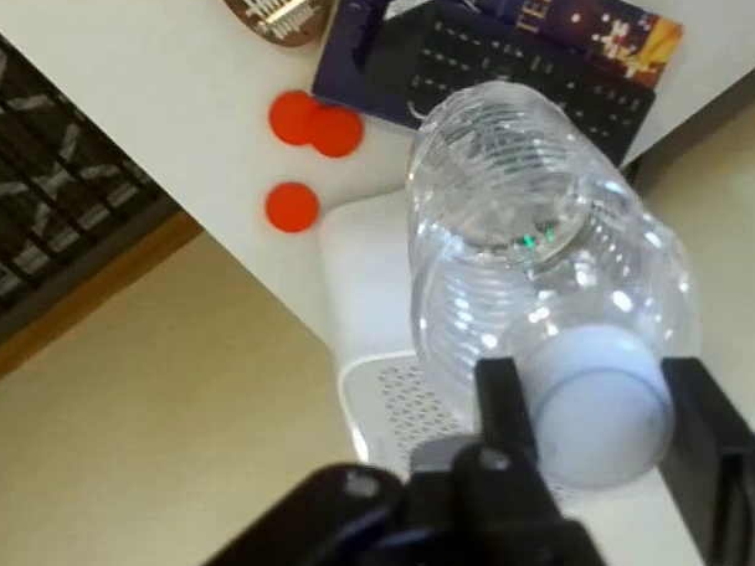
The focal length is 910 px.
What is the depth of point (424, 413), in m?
0.412
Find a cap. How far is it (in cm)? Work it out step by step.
Pixel: (592, 381)
Opposite edges: (580, 327), (617, 485)
Apparent span = √((617 - 580)² + (485 - 327)²) = 162 px
True span ≈ 2.9 cm
Distance = focal length × true span / apparent span = 910 × 2.9 / 162 = 16.3 cm
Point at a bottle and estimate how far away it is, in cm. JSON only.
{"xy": [554, 286], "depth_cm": 19.2}
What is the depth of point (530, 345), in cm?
17.4
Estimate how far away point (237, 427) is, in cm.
81.3
